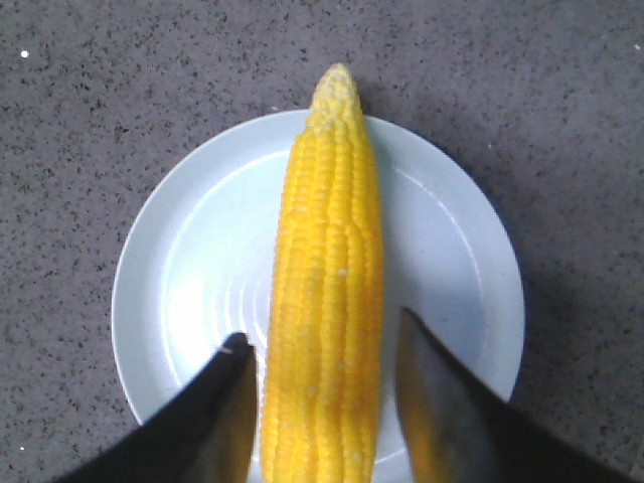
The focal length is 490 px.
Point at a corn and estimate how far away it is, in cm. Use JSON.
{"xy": [323, 359], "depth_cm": 17.9}
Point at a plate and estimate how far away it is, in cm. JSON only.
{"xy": [195, 264], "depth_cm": 24.6}
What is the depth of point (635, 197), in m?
0.228
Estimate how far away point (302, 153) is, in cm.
20.4
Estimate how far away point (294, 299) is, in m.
0.186
